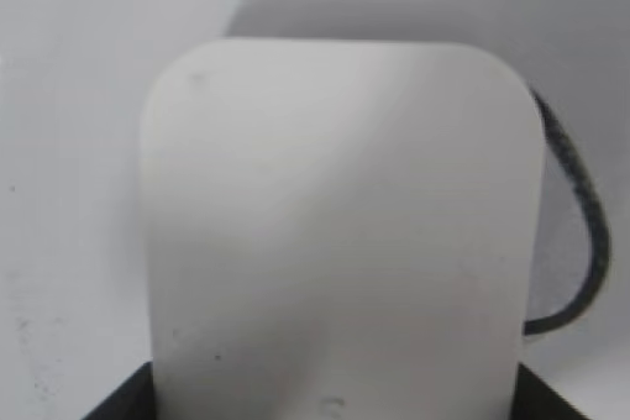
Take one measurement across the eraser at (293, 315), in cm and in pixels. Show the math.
Physical size ~ 6.0 cm
Endpoints: (151, 315), (525, 315)
Size in pixels = 525 - 151 = 374 px
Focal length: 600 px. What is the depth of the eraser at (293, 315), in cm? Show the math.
Distance = focal length * physical size / size in pixels = 600 * 6.0 / 374 = 9.6 cm
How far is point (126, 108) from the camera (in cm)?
13.5
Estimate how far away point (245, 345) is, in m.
0.098
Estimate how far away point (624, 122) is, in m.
0.123
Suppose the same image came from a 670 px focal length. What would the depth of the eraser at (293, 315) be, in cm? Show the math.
Distance = focal length * physical size / size in pixels = 670 * 6.0 / 374 = 10.7 cm
